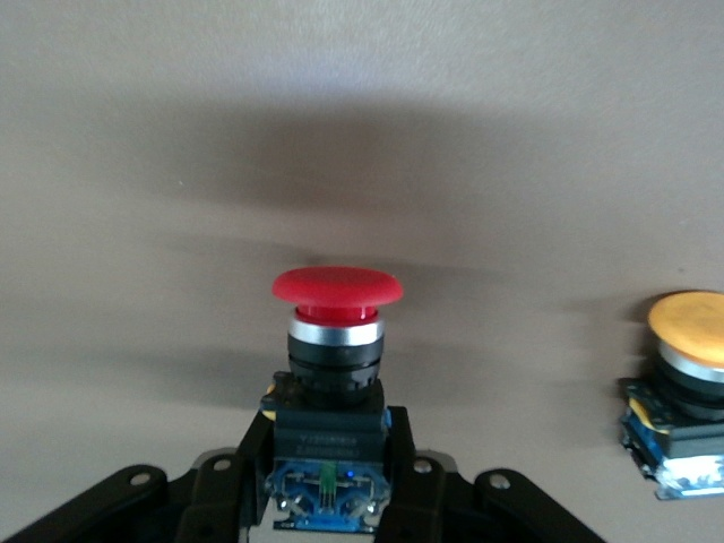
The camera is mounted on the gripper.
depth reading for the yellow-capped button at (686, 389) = 15.9 centimetres.
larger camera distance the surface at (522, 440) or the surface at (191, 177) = The surface at (522, 440).
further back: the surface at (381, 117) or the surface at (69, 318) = The surface at (69, 318).
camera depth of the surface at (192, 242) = 15.9 centimetres.
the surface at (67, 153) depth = 14.6 centimetres.
